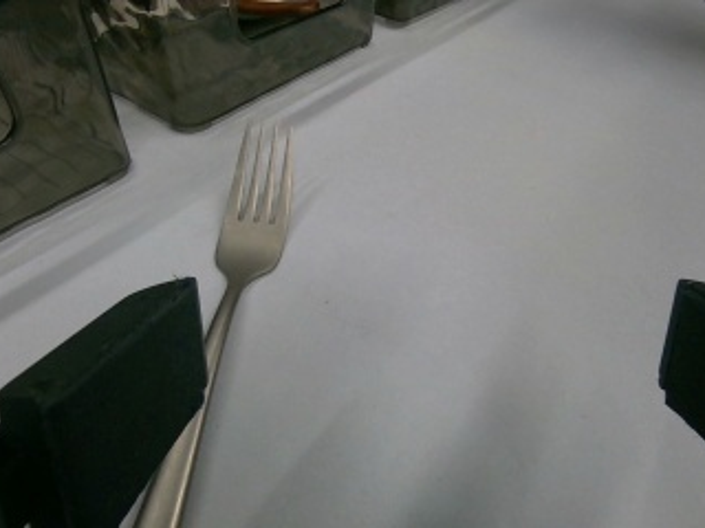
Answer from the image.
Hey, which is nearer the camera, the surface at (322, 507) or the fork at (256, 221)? surface at (322, 507)
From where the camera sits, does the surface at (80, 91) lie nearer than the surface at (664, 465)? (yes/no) No.
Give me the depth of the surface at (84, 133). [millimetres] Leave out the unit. 178
